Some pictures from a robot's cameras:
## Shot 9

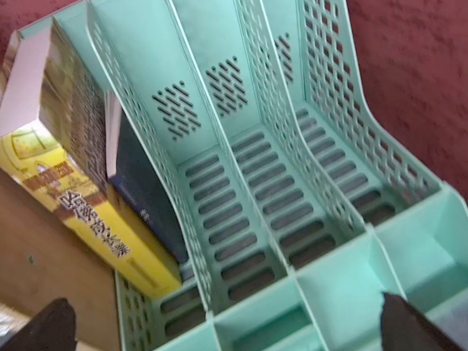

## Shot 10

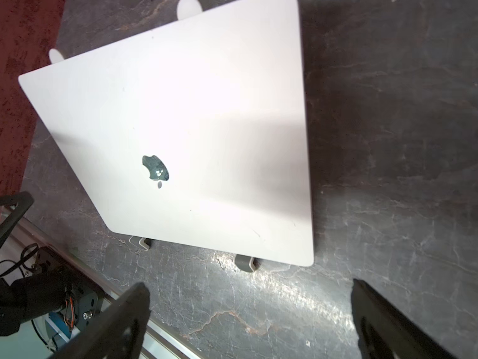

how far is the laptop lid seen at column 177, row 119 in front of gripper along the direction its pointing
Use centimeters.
12
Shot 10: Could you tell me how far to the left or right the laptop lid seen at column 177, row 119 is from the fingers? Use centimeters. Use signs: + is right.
-6
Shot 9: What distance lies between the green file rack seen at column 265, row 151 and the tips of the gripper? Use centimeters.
40
